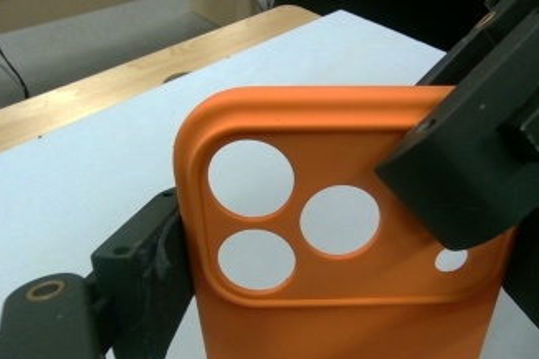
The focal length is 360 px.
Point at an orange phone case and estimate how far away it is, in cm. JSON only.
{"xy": [346, 273], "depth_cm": 8.5}
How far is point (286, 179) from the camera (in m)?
0.281
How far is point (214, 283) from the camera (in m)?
0.085
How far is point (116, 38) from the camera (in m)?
1.855
